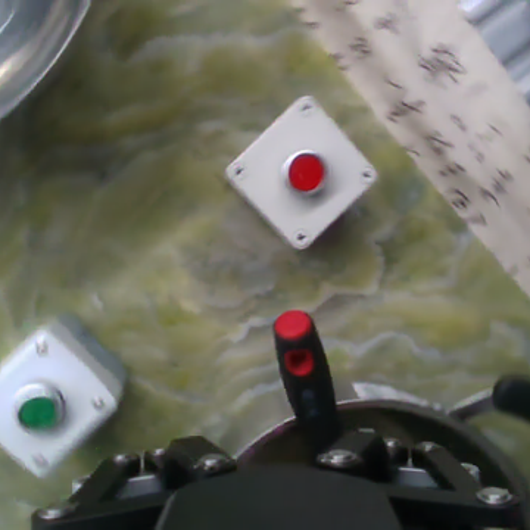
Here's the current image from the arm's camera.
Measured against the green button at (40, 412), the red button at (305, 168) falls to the right in the image.
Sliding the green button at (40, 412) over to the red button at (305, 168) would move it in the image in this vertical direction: up.
